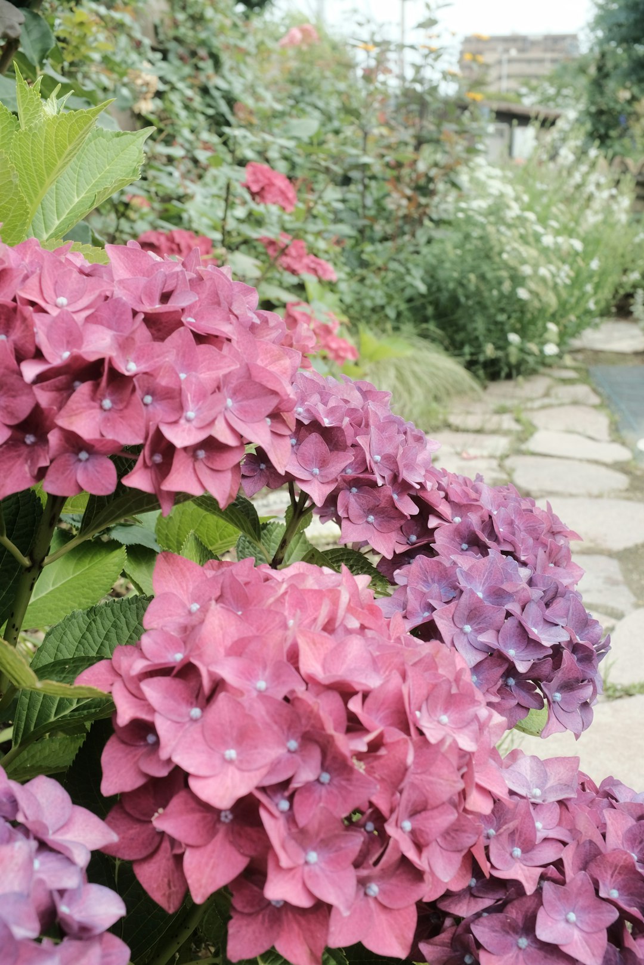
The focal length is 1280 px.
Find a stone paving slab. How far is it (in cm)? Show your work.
Location: (563, 477)
Opposite edges: (506, 468), (628, 483)
Apparent size = √((628 − 506)² + (483 − 468)²) = 123 px
Actual size ≈ 38.0 cm
Distance = focal length × actual size / apparent size = 1280 × 38.0 / 123 = 395.4 cm
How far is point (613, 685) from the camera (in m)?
2.627
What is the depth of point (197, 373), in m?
1.268
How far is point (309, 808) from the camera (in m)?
1.109
